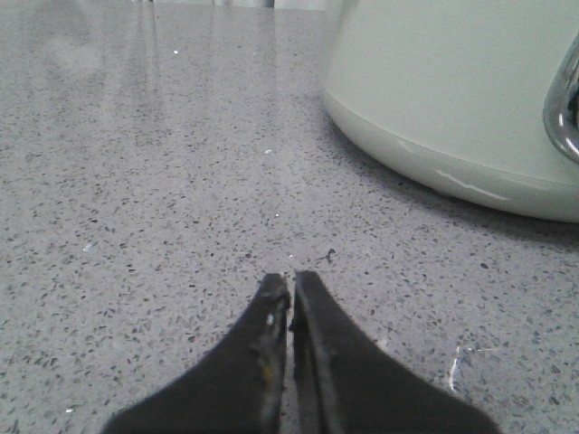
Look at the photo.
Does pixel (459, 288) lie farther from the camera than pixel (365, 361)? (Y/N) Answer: Y.
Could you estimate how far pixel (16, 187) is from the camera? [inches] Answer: ~9.0 inches.
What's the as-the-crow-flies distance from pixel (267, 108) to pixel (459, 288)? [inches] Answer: ~7.9 inches.
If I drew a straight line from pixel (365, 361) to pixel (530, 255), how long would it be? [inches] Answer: ~6.8 inches.
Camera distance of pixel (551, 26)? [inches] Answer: ~6.4 inches.
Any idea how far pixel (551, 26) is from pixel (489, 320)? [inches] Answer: ~4.4 inches.
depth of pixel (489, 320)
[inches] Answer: ~7.0 inches.
